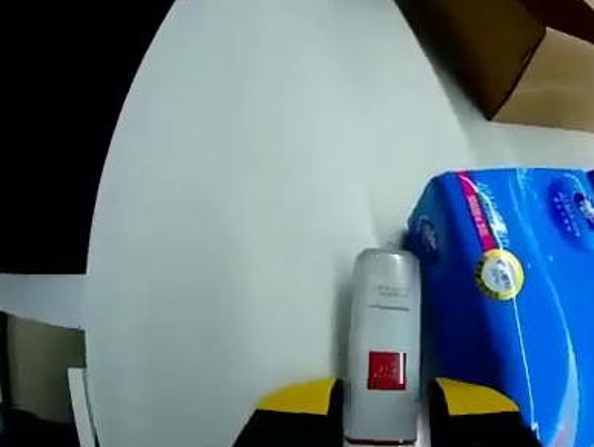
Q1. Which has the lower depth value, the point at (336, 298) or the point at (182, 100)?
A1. point at (336, 298)

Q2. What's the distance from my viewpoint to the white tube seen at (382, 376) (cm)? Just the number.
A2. 10.5

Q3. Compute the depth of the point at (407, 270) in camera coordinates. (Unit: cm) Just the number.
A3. 12.3

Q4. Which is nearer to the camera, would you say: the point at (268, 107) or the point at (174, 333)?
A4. point at (174, 333)

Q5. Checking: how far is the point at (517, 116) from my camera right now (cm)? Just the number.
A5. 19.8

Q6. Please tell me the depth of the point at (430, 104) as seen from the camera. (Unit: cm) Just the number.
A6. 21.6

